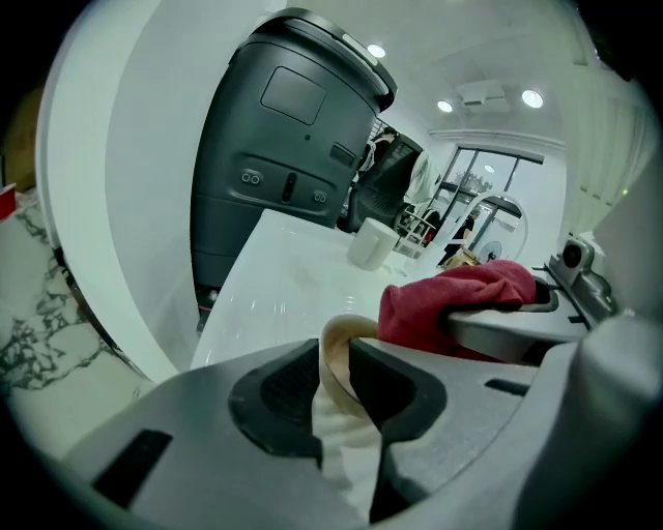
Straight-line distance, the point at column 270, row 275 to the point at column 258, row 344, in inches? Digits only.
3

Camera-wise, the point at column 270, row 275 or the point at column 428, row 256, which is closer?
point at column 270, row 275

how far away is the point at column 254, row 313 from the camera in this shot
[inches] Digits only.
5

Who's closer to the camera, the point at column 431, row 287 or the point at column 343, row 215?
point at column 431, row 287

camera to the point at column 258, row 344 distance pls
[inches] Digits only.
4

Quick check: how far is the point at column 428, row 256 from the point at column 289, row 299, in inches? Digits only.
16

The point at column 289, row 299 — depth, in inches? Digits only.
7

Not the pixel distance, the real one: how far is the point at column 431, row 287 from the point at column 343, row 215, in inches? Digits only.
35

